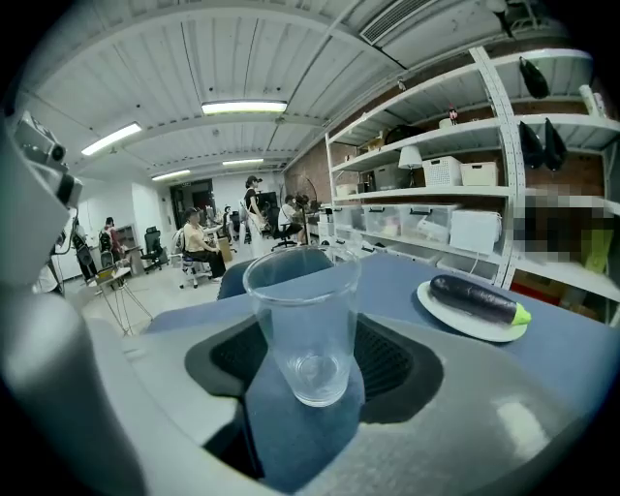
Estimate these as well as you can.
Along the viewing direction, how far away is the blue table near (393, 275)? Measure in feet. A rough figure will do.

1

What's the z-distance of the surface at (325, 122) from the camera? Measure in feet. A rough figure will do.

8

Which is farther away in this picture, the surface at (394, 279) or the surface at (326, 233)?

surface at (326, 233)

